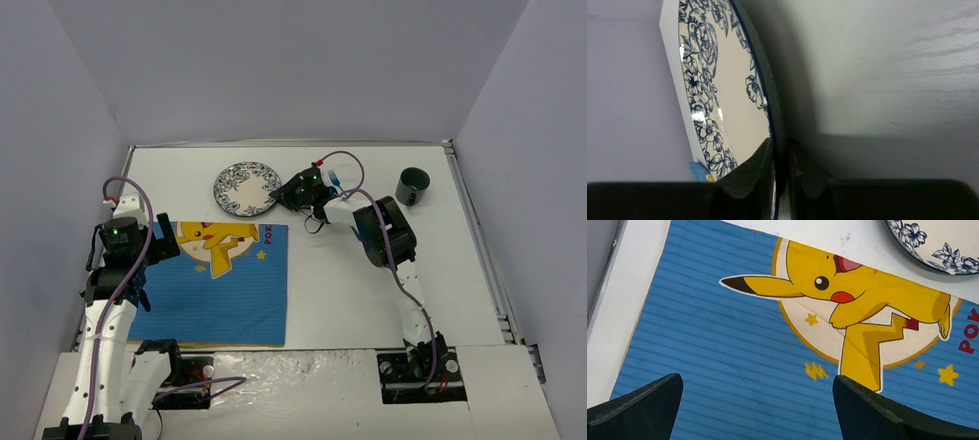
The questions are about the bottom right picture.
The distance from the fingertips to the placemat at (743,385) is 17.1 centimetres.
